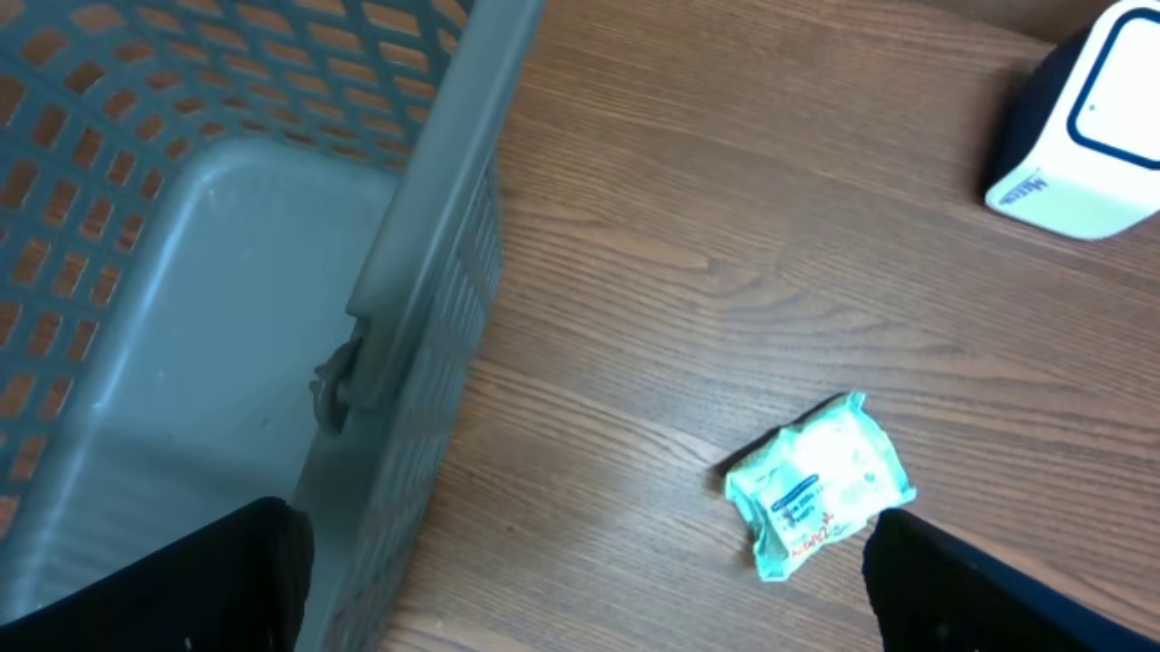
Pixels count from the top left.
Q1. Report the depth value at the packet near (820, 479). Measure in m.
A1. roughly 0.367 m

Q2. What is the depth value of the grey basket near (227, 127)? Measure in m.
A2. roughly 0.389 m

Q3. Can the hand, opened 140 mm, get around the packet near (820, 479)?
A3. yes

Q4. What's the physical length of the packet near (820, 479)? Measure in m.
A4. roughly 0.104 m

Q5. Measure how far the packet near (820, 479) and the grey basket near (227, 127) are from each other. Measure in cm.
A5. roughly 44.8 cm

